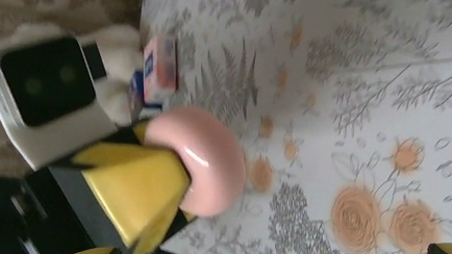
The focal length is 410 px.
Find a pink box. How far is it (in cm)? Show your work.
Position in the image: (160, 78)
Opposite edges: (160, 35), (160, 102)
Apparent size = 102 - 35 = 67 px
Actual size ~ 8.4 cm
Distance from the camera = focal length * actual size / apparent size = 410 * 8.4 / 67 = 51.4 cm
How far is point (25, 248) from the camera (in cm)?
20.1
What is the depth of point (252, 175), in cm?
34.7
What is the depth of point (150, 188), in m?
0.159
